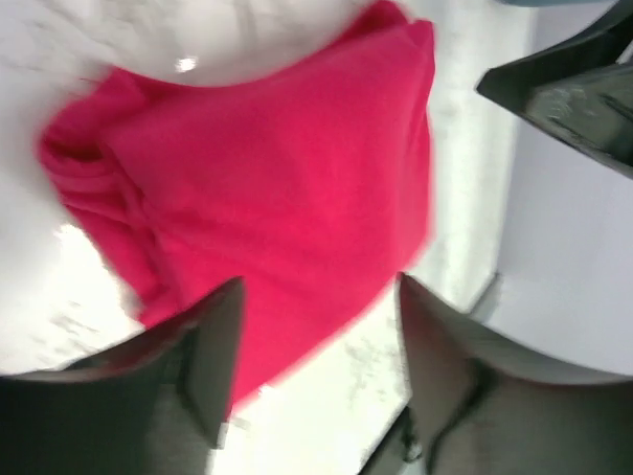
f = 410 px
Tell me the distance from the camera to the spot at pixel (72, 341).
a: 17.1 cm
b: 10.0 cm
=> a
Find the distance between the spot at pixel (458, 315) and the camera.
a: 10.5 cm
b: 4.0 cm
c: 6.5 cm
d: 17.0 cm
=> a
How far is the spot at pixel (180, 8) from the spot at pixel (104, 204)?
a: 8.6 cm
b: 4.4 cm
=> a
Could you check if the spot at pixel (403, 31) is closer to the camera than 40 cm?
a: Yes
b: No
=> a
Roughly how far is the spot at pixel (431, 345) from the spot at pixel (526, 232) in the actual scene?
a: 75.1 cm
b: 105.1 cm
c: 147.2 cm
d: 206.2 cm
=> a
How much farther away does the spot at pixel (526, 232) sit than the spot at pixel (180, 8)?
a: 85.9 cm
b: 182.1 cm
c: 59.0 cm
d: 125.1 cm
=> c
